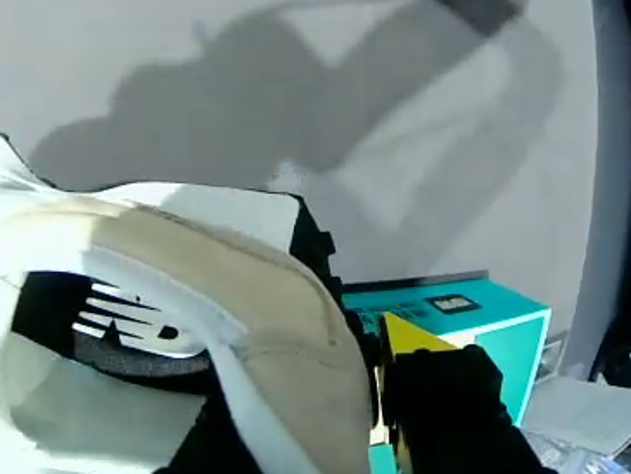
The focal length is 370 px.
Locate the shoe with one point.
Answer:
(108, 289)

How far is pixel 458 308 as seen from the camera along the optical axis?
40.4cm

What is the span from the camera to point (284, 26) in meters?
0.370

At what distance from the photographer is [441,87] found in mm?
429

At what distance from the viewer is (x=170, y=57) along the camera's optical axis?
0.353m

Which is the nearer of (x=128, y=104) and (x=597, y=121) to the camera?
(x=128, y=104)

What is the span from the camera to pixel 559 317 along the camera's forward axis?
586mm

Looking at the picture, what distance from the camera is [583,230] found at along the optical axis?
0.555m

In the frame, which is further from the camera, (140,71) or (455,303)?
(455,303)

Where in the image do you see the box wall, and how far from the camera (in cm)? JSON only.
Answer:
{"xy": [478, 313], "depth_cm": 38.9}

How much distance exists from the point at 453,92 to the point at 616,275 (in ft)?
6.776

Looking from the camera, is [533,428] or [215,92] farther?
[533,428]

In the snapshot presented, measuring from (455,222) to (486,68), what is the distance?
0.227m

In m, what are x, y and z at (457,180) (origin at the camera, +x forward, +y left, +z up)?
(0.464, -0.191, 0.074)

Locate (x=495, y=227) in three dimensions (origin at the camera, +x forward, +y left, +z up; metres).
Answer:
(0.497, -0.264, 0.009)

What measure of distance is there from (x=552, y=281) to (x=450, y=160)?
12.77 inches

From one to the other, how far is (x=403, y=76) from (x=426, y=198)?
0.523 feet

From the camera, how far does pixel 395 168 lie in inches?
17.34

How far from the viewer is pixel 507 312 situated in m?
0.384
